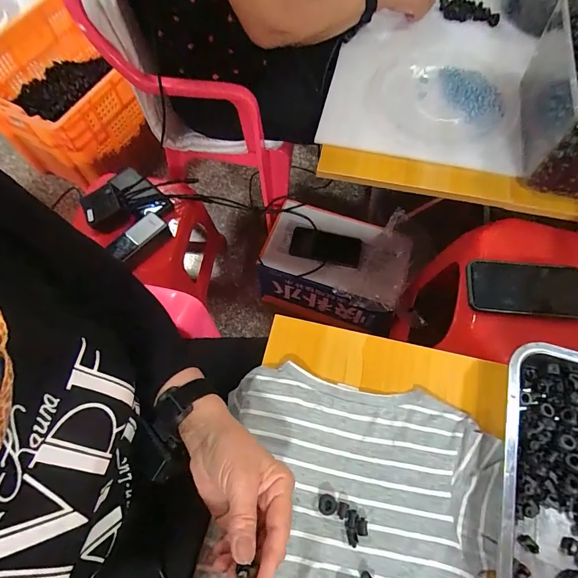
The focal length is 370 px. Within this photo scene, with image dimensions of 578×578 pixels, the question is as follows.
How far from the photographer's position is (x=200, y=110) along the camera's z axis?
0.742 metres

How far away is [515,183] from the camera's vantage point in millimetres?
583

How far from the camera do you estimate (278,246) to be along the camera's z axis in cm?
90.0

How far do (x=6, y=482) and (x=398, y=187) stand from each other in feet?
1.905

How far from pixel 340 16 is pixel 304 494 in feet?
2.401

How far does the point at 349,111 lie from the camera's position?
2.323ft

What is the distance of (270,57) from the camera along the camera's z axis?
725 millimetres

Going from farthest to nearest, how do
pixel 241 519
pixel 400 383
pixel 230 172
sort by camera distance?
pixel 230 172
pixel 400 383
pixel 241 519

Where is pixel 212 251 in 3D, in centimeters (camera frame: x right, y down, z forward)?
(-22.7, -11.1, 111.0)

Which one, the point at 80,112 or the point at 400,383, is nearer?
the point at 400,383

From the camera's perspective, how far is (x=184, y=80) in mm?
672

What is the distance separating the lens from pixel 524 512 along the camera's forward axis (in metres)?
0.351

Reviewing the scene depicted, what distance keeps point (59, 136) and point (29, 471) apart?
0.987 m

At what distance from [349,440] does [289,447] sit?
2.45 inches

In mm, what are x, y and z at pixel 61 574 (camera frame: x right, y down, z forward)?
(-152, 191, 250)

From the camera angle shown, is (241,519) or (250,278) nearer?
(241,519)

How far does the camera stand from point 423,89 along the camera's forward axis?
0.652m

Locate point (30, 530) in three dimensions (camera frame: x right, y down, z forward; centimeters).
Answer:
(-16.1, 15.1, 23.3)

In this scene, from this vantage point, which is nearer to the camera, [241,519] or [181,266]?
[241,519]

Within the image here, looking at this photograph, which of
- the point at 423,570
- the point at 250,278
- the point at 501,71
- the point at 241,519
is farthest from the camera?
the point at 250,278

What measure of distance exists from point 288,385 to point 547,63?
708mm

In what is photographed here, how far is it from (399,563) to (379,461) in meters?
0.086

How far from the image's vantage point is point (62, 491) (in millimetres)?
252
